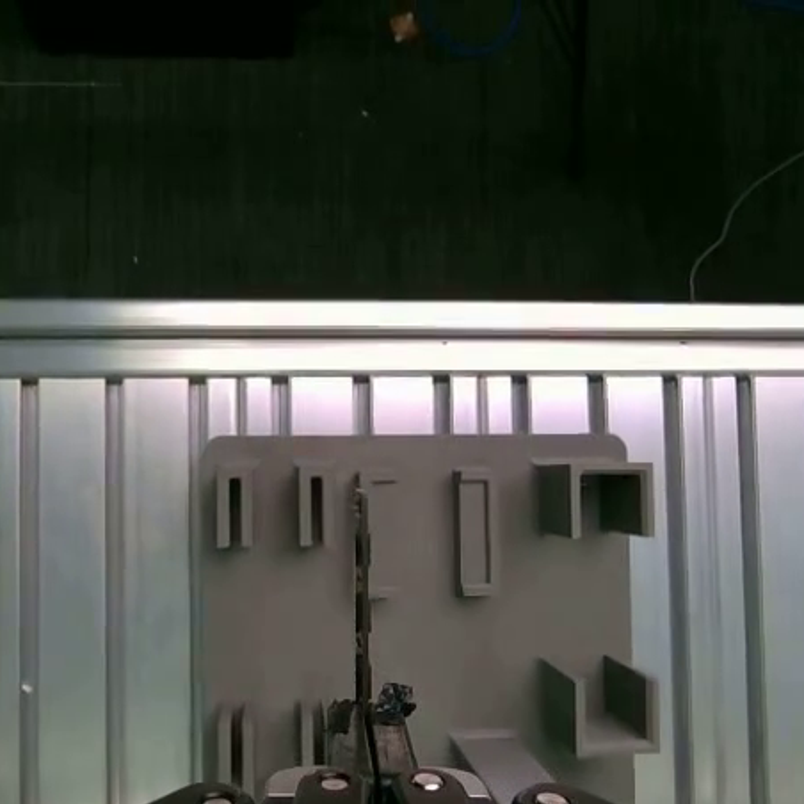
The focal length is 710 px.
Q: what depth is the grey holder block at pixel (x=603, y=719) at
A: Relative to the camera, the grey holder block at pixel (x=603, y=719) sits at a depth of 12.7 inches.
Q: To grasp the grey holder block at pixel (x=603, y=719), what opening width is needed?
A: Width-wise, the grey holder block at pixel (x=603, y=719) comes in at 2.0 inches.
